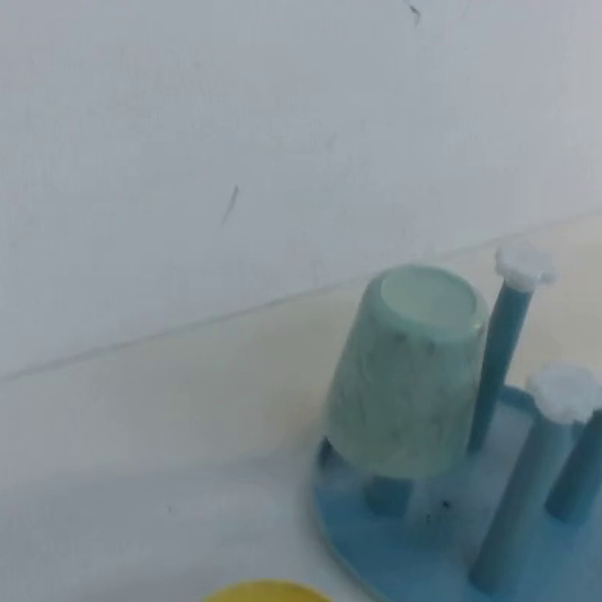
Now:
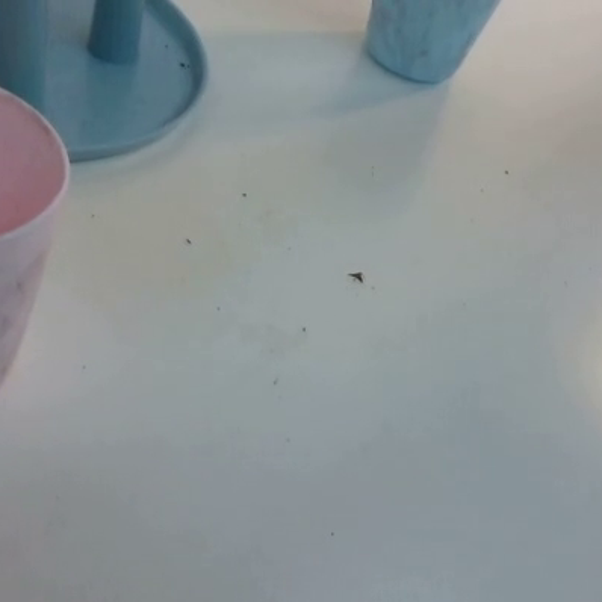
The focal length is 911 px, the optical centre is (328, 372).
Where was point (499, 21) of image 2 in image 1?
out of view
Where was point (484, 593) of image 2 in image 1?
out of view
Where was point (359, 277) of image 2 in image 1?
out of view
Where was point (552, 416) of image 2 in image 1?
out of view
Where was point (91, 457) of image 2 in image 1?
out of view
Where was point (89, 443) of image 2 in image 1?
out of view
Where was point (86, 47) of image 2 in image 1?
[542, 506]
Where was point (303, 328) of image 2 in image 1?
out of view
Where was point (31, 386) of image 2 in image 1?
out of view
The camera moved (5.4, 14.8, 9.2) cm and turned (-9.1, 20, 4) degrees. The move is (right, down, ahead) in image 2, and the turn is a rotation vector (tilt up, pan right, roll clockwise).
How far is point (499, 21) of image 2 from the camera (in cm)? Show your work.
Same point in image 1: out of view, so can't triangulate
Estimated depth ≈ 62.6 cm
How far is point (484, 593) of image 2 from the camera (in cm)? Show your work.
Same point in image 1: out of view, so can't triangulate
Estimated depth ≈ 31.8 cm
